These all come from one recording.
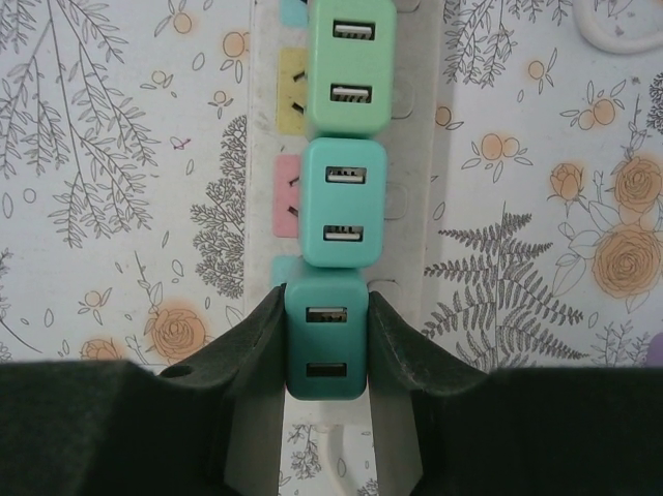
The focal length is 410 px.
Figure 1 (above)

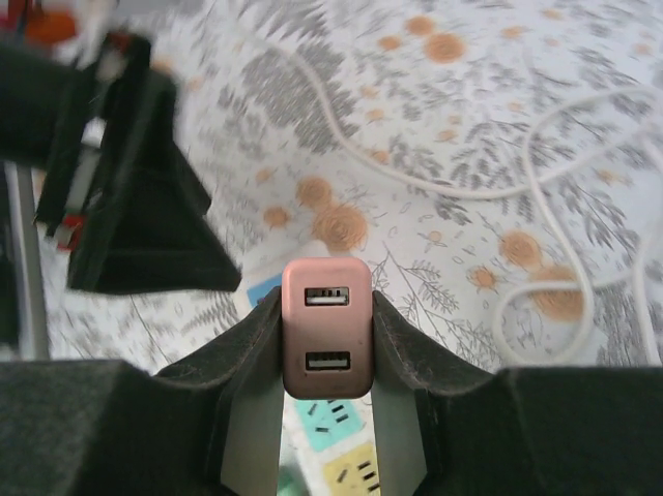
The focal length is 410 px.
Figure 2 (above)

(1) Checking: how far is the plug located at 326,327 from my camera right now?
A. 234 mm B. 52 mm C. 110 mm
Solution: C.
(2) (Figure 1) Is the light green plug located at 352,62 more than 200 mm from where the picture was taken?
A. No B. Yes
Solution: A.
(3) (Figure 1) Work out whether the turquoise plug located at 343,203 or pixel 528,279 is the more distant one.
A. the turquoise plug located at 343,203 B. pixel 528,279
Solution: B.
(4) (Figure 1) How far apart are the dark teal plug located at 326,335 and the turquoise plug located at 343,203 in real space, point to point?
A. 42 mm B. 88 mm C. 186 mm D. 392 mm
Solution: A.
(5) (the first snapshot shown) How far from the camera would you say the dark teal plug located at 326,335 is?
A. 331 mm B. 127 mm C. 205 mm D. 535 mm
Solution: B.
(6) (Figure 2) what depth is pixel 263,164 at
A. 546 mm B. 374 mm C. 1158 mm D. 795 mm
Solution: B.
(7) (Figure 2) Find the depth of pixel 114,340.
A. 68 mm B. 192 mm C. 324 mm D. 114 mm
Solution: C.
